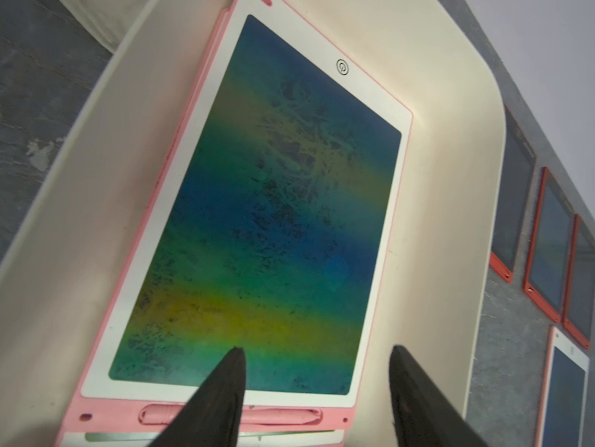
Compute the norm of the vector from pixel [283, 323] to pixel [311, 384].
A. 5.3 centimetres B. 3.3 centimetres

A. 5.3 centimetres

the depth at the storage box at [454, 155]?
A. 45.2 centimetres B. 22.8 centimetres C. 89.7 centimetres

B. 22.8 centimetres

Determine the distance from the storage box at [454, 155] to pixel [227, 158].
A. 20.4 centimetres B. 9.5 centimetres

A. 20.4 centimetres

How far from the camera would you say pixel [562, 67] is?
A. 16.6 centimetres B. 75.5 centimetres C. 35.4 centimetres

C. 35.4 centimetres

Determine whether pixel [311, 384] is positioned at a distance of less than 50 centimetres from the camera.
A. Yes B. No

A. Yes

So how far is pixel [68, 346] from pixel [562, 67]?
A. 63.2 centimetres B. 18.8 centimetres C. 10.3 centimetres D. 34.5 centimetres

A. 63.2 centimetres

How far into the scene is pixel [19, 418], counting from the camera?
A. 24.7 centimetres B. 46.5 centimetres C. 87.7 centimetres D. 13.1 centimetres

D. 13.1 centimetres

